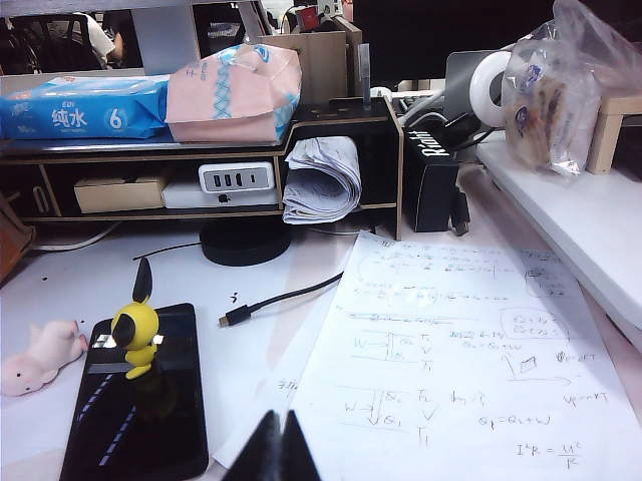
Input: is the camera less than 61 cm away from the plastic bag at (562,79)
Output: yes
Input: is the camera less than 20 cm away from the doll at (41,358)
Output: no
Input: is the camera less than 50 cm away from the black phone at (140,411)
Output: yes
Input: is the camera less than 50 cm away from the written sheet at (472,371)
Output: yes
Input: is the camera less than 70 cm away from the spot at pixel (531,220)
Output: yes
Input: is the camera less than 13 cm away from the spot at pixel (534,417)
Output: no
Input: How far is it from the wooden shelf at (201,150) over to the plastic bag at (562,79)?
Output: about 36.7 cm
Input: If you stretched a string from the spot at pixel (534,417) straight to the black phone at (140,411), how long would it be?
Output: about 24.7 cm
